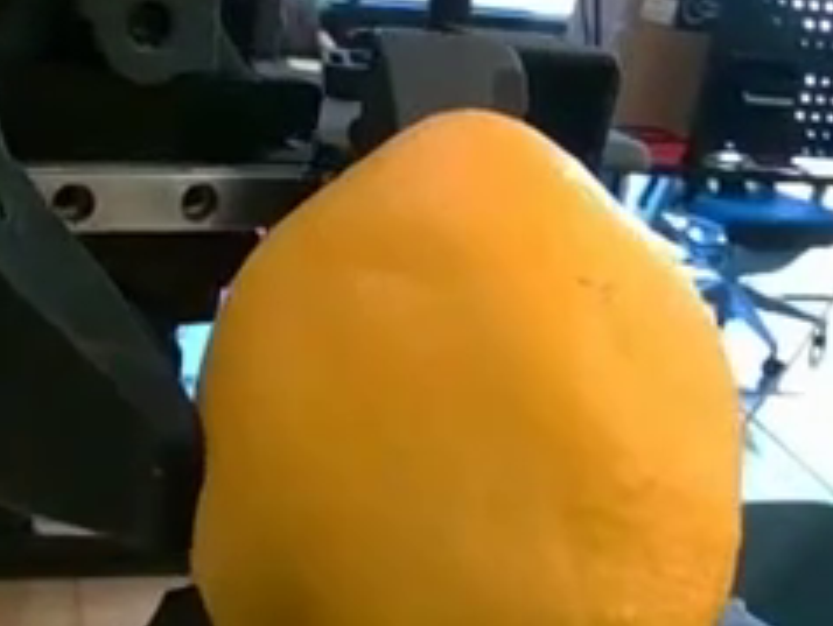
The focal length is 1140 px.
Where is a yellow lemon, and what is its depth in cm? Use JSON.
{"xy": [474, 410], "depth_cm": 8.6}
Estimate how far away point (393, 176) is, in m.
0.093
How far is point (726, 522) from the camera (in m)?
0.094
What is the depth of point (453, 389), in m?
0.086
